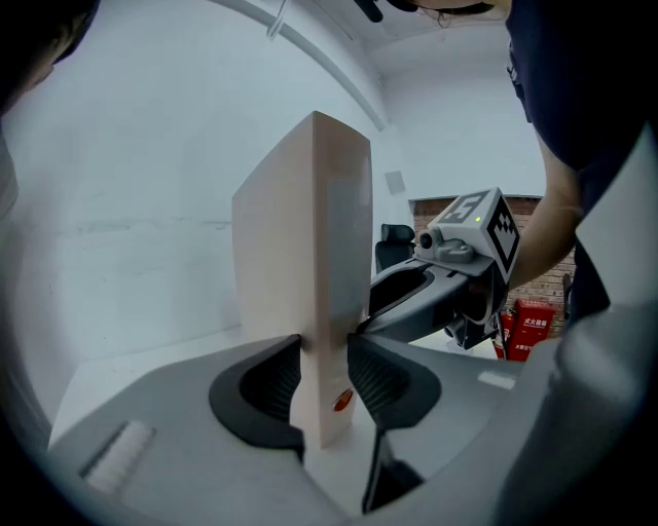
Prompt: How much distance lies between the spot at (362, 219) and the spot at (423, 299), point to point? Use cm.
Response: Close to 7.4 centimeters.

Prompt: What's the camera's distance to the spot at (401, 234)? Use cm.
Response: 122.7 centimeters, roughly.

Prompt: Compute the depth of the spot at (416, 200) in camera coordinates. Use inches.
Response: I'd estimate 53.6 inches.

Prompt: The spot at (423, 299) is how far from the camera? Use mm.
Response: It's roughly 102 millimeters from the lens.

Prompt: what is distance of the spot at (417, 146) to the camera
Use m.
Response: Approximately 1.205 meters.

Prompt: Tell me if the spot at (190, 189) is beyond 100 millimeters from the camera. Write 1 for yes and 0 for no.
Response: 1

